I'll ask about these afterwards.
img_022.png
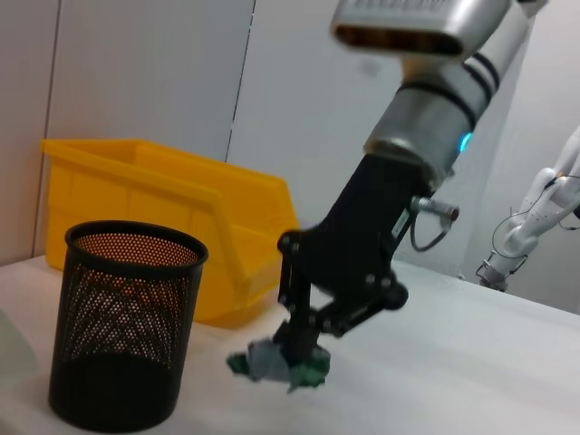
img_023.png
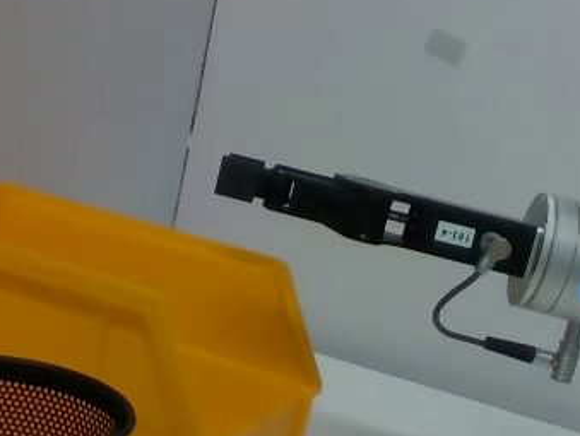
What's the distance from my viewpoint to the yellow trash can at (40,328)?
Close to 45.5 centimetres.
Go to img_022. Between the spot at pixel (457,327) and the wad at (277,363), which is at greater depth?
That would be the spot at pixel (457,327).
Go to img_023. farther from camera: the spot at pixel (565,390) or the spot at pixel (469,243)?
Probably the spot at pixel (565,390).
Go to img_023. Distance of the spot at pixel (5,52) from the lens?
Close to 62.9 centimetres.
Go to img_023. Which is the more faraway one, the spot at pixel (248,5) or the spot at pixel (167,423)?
Probably the spot at pixel (248,5).
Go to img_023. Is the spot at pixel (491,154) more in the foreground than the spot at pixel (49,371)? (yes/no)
no
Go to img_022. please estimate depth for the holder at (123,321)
30.7 centimetres or so.
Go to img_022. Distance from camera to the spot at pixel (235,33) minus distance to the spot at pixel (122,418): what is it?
Something like 49.8 centimetres.
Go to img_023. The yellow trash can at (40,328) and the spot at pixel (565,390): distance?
Looks like 50.1 centimetres.
